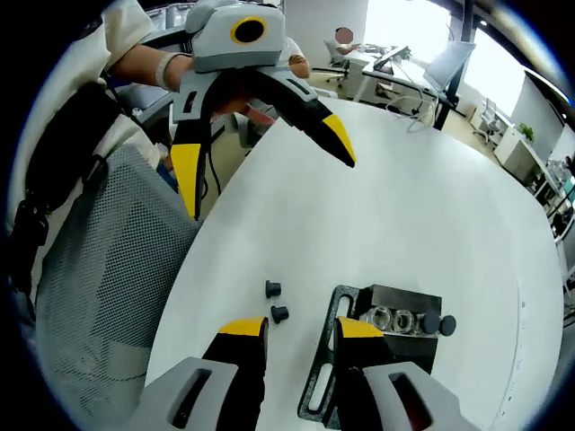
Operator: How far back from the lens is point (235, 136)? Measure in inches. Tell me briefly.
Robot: The camera is 63.0 inches from point (235, 136).
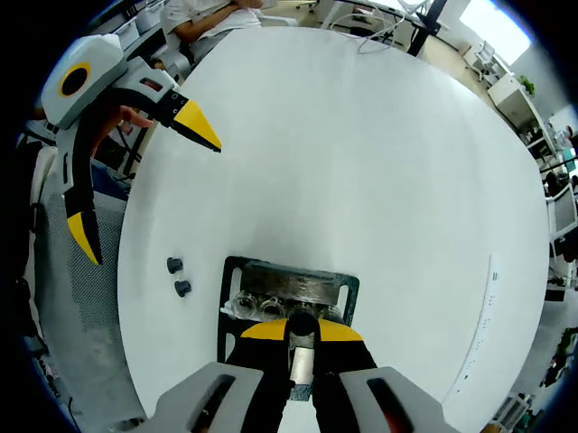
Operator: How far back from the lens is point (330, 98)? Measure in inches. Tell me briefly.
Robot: The camera is 8.5 inches from point (330, 98).
